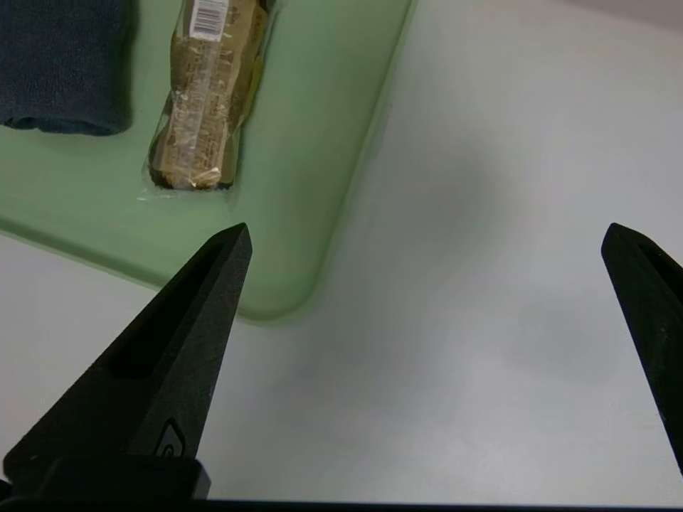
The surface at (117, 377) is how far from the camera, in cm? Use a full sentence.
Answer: In this image, the depth of the surface at (117, 377) is roughly 7.5 cm.
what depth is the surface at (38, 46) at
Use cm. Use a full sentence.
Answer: Seen from the camera, the surface at (38, 46) lies at a depth of 24.8 cm.
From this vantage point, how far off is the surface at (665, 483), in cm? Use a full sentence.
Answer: The surface at (665, 483) is at a depth of 22.6 cm.
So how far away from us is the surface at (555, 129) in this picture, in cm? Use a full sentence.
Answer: From where the picture was taken, the surface at (555, 129) is about 24.7 cm away.
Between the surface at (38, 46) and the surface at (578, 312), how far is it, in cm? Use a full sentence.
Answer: As the crow flies, the surface at (578, 312) to the surface at (38, 46) is 31.3 cm.
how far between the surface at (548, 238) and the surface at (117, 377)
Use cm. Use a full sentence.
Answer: The surface at (548, 238) and the surface at (117, 377) sit about 22.7 cm from each other.
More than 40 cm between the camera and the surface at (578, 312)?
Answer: no
